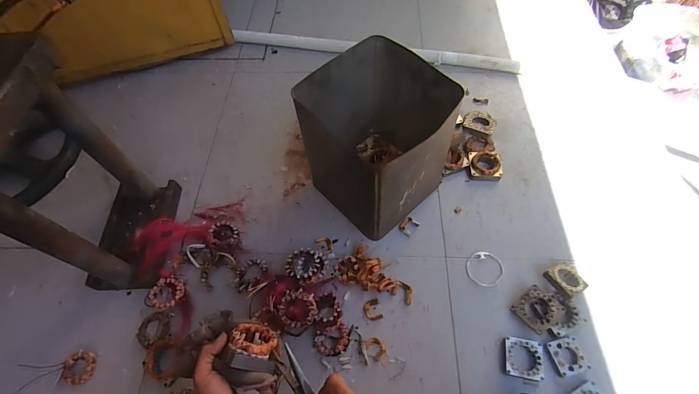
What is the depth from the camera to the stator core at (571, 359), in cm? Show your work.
Edges: (559, 338), (576, 374)
Real span parallel to the image plane: about 7.5 cm
Apparent span = sqrt((576 - 559)^2 + (374 - 338)^2) = 40 px
Focal length: about 340 px
Depth = focal length * real span / apparent span = 340 * 7.5 / 40 = 63.8 cm
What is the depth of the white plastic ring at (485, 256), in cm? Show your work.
Edges: (465, 269), (504, 269)
Real span parallel to the image plane: about 8.4 cm
Apparent span = 504 - 465 = 39 px
Depth = focal length * real span / apparent span = 340 * 8.4 / 39 = 73.2 cm
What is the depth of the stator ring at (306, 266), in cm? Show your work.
Edges: (285, 265), (326, 265)
Real span parallel to the image plane: about 8.5 cm
Apparent span = 326 - 285 = 41 px
Depth = focal length * real span / apparent span = 340 * 8.5 / 41 = 70.5 cm
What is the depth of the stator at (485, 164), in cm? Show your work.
Edges: (468, 166), (502, 166)
Real span parallel to the image plane: about 8.3 cm
Apparent span = 502 - 468 = 34 px
Depth = focal length * real span / apparent span = 340 * 8.3 / 34 = 83.0 cm
